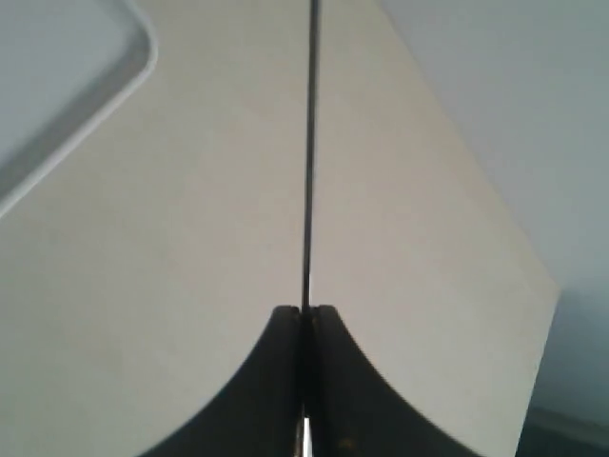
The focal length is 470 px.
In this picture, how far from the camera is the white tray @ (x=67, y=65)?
about 0.308 m
